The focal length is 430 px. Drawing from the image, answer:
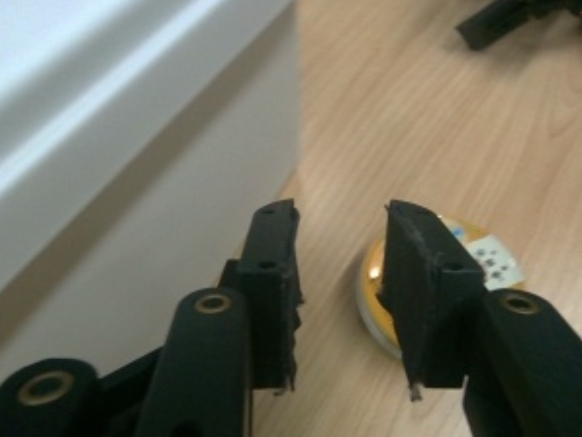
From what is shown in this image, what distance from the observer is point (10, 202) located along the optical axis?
0.090 m

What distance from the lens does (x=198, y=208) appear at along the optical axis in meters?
0.170

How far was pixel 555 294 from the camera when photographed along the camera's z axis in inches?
7.81

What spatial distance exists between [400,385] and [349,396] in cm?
2.3

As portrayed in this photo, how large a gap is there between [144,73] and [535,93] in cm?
25.8

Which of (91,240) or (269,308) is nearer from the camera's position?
(269,308)

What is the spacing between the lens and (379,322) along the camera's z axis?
17.7cm

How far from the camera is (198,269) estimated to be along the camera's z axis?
188 millimetres

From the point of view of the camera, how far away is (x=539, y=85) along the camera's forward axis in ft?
0.901

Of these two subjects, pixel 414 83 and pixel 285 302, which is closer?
pixel 285 302

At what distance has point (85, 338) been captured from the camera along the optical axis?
136mm

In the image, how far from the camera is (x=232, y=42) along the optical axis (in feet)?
0.449

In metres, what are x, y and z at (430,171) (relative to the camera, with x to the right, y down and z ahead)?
(0.080, -0.027, 0.242)

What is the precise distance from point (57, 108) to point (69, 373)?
0.209 ft

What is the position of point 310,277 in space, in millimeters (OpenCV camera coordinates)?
(10, 29, 211)

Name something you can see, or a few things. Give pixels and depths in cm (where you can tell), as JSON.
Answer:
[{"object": "box wall", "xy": [130, 214], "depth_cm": 13.5}, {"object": "tin", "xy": [479, 253]}]

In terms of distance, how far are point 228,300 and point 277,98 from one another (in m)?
0.138

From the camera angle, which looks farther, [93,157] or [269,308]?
[93,157]
